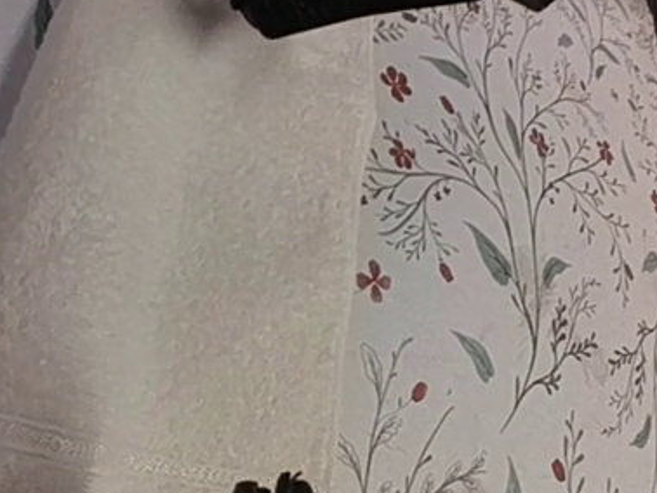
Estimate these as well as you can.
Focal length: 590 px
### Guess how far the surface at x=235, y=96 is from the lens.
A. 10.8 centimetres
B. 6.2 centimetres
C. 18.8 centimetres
C

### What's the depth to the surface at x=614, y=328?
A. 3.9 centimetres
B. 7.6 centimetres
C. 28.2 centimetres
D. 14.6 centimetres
C

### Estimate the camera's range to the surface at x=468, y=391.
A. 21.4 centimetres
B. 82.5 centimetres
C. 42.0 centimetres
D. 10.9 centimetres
A

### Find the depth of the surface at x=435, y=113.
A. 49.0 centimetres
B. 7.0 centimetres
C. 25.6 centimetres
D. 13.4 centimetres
C

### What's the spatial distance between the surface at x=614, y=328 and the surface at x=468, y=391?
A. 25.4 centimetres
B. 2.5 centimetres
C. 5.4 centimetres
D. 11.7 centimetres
D

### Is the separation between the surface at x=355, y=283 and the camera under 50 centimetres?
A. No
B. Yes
B

